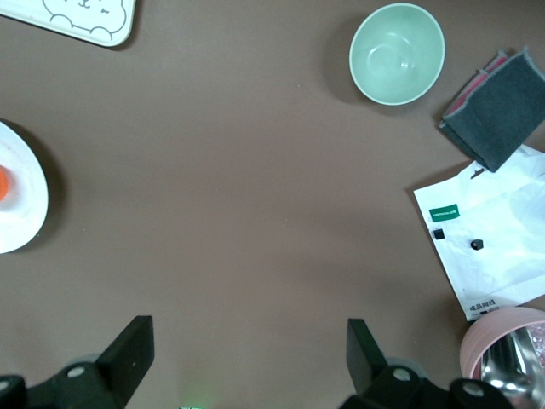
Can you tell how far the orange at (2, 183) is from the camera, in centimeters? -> approx. 50.3 cm
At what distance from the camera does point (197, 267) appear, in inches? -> approx. 21.9 in
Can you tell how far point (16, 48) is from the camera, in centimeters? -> approx. 47.3 cm
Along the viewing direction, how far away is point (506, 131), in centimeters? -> approx. 47.4 cm
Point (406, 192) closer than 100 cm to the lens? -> yes
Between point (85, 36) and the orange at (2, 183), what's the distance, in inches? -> approx. 10.2 in
